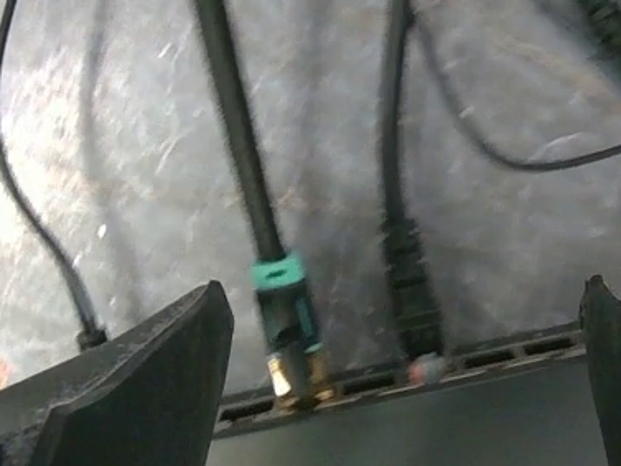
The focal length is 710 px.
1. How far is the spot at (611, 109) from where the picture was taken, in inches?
6.6 in
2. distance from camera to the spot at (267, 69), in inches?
6.7 in
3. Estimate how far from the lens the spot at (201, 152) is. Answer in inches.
6.9 in
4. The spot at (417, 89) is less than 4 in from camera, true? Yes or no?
No
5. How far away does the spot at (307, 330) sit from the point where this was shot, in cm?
16.4 cm
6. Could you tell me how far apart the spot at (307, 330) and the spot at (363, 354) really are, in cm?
2.4 cm
